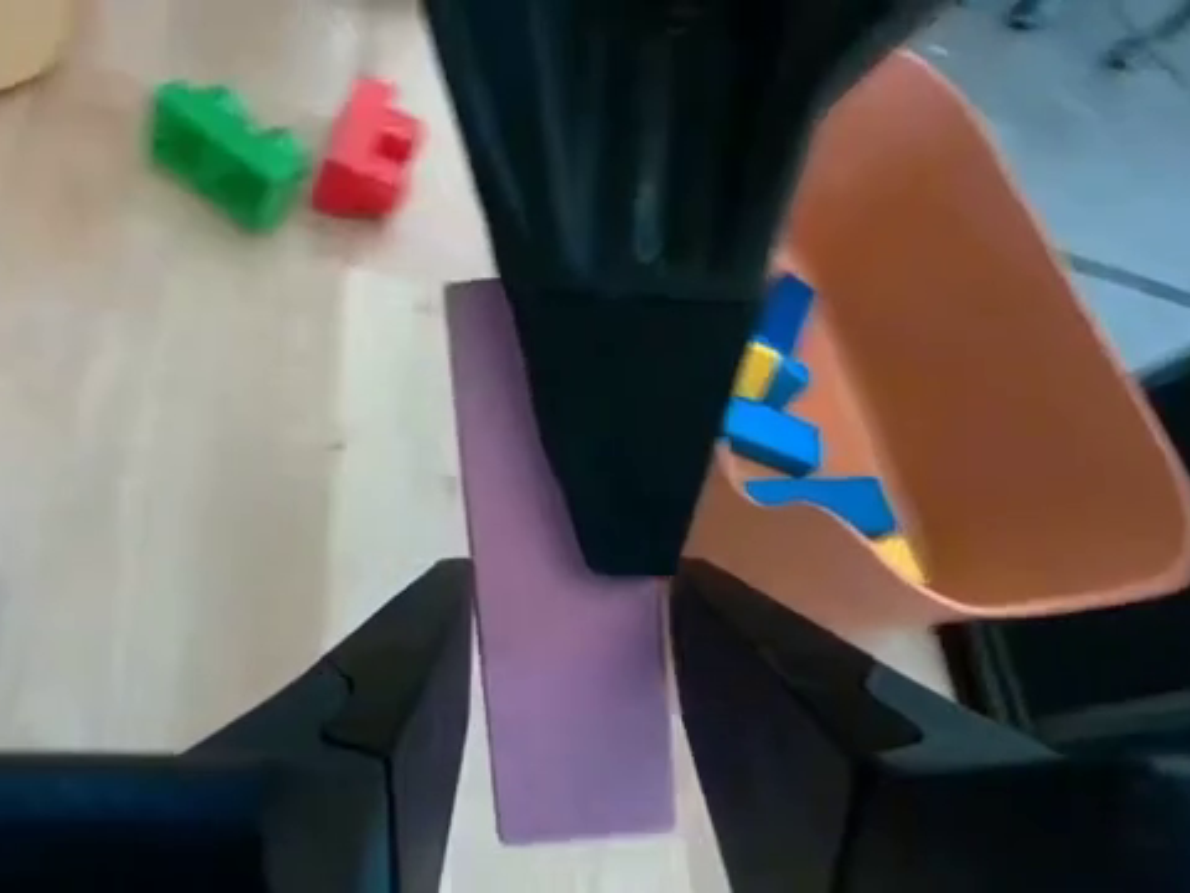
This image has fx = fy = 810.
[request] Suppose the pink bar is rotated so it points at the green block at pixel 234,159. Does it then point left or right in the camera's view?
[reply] left
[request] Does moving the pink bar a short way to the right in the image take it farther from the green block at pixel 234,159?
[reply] yes
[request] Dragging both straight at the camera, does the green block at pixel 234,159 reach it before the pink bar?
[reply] no
